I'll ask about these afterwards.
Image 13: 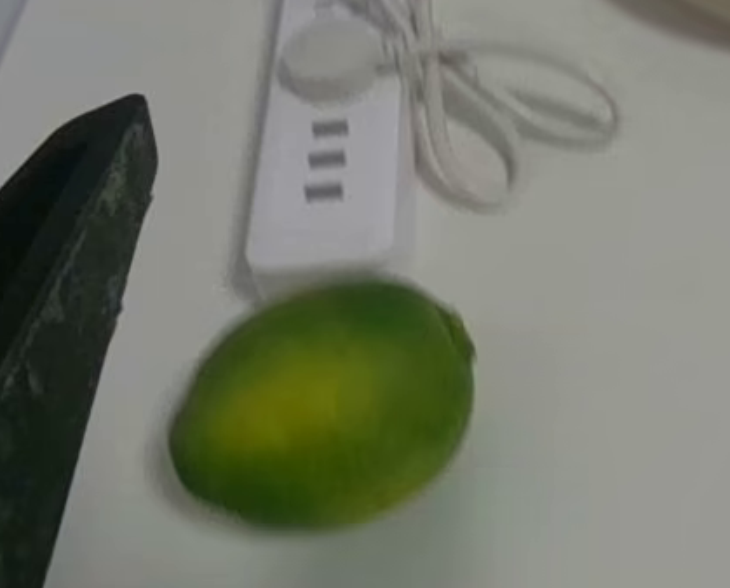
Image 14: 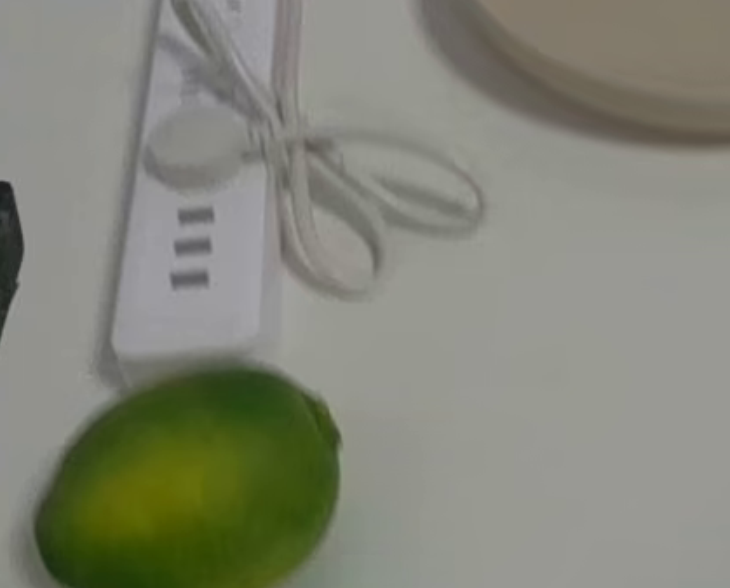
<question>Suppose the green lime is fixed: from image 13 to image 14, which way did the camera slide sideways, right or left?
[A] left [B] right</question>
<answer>[B] right</answer>
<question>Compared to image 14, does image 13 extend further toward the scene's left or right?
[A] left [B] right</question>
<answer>[A] left</answer>
